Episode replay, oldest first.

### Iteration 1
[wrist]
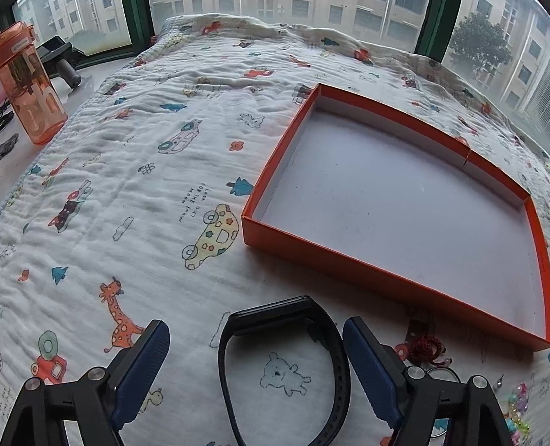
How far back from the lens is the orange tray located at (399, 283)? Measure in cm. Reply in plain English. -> 12.3 centimeters.
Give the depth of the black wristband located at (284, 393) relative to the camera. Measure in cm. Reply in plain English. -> About 11.0 centimeters from the camera.
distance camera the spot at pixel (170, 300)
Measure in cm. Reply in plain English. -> Approximately 13.4 centimeters.
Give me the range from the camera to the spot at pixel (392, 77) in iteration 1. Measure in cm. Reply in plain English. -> That's 33.7 centimeters.

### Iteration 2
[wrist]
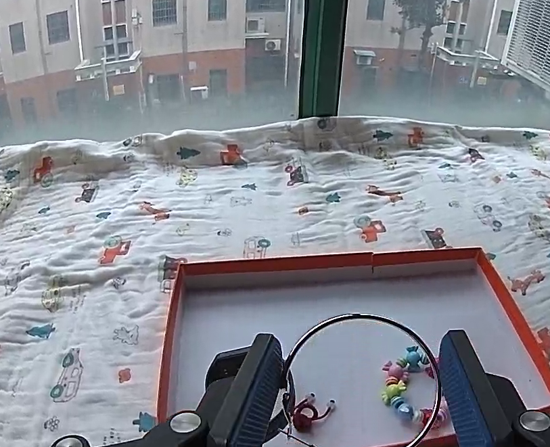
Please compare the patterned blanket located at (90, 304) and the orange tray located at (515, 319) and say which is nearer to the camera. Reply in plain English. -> The orange tray, I think.
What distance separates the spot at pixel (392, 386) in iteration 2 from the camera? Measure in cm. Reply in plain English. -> It's 28.8 centimeters away.
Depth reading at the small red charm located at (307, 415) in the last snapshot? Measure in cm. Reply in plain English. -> Roughly 27.9 centimeters from the viewpoint.
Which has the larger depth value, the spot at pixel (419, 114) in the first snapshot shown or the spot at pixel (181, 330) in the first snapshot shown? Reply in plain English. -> I think the spot at pixel (419, 114) in the first snapshot shown.
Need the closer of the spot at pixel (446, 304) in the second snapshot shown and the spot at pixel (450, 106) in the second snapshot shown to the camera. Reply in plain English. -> The nearer one is the spot at pixel (446, 304) in the second snapshot shown.
